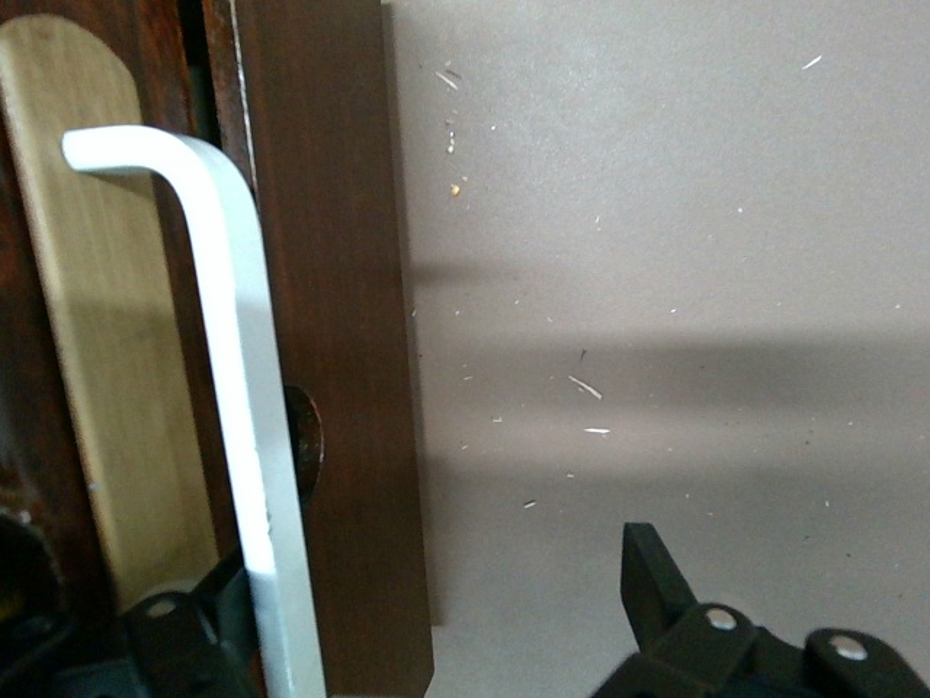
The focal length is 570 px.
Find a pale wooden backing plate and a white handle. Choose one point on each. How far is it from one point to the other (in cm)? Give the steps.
Pale wooden backing plate: at (95, 231), depth ≈ 11.3 cm
White handle: at (214, 195), depth ≈ 10.4 cm
Gap in the image plane ≈ 2.9 cm
Depth gap = 11.3 − 10.4 = 0.9 cm
Straight-line distance = √(gap in the image plane² + depth gap²) = √(2.9² + 0.9²) = 3.0 cm
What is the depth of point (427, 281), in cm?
26.1
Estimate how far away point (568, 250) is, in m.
0.243
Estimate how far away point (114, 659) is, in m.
0.104
